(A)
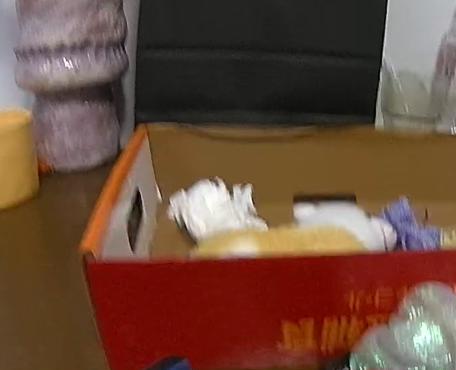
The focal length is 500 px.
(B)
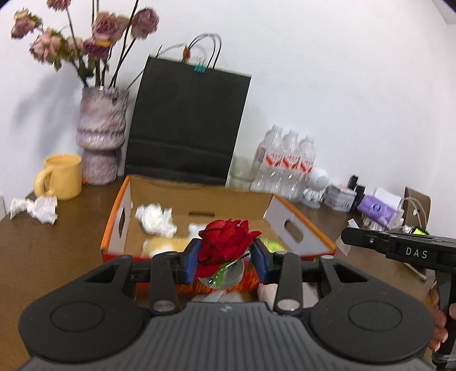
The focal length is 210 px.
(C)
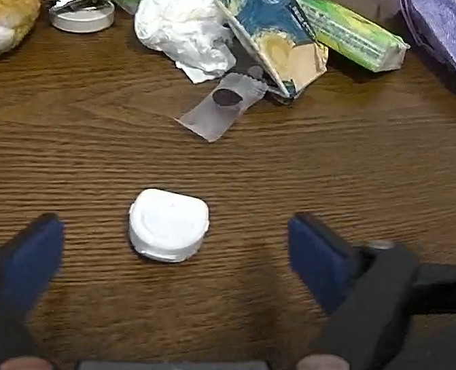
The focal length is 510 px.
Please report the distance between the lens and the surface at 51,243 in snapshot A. 37.9 cm
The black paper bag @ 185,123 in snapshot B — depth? 46.6 cm
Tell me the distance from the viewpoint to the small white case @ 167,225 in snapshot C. 17.6 cm
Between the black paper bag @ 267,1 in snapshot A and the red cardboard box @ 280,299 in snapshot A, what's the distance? 35.1 cm
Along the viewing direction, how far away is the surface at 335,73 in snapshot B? 59.6 cm
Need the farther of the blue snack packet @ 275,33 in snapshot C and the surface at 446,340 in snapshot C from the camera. the blue snack packet @ 275,33 in snapshot C
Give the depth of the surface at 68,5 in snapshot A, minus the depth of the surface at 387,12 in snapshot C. 7.9 cm
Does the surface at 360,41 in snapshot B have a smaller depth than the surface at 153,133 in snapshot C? no
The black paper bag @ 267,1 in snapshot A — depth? 47.6 cm
